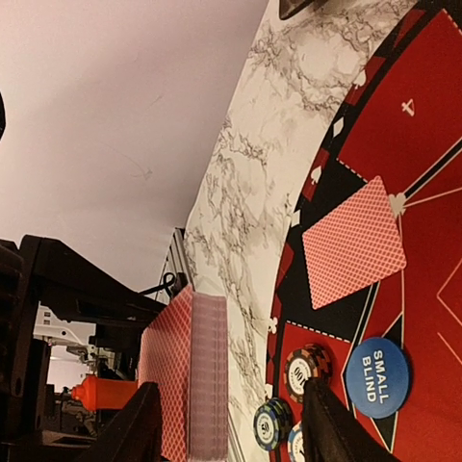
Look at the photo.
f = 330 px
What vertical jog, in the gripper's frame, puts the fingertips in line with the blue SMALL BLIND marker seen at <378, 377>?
Down by 0.061 m
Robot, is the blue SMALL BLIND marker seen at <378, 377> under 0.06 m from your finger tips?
No
